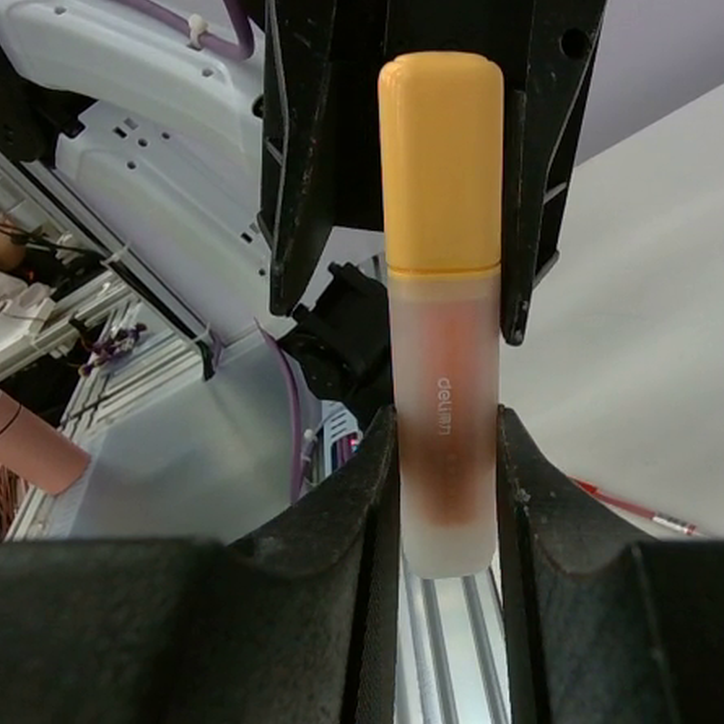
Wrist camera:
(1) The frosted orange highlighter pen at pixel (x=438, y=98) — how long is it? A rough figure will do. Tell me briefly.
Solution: Along its longest axis, the frosted orange highlighter pen at pixel (x=438, y=98) measures 109 mm.
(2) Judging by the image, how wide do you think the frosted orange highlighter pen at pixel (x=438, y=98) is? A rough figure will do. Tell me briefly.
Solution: The true width of the frosted orange highlighter pen at pixel (x=438, y=98) is 22 mm.
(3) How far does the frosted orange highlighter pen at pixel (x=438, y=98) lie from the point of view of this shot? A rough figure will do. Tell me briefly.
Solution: The frosted orange highlighter pen at pixel (x=438, y=98) lies at roughly 112 mm from the camera.
